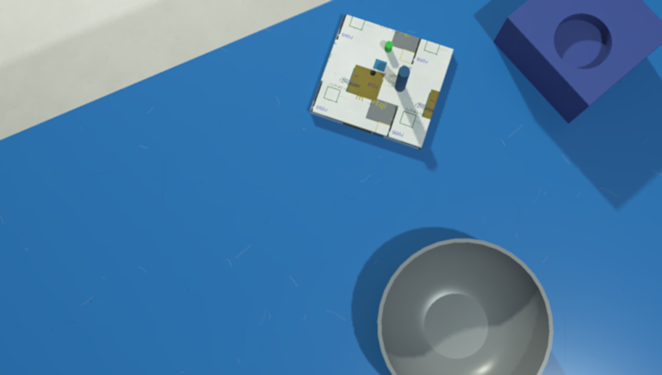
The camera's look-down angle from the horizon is 80°.
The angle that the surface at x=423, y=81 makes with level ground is 0°.
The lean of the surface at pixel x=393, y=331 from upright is 35°.
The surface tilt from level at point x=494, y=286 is 42°.
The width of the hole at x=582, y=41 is 2 in.
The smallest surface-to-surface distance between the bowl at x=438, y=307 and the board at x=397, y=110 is 4 in.
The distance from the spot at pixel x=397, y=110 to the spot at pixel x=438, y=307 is 7 in.
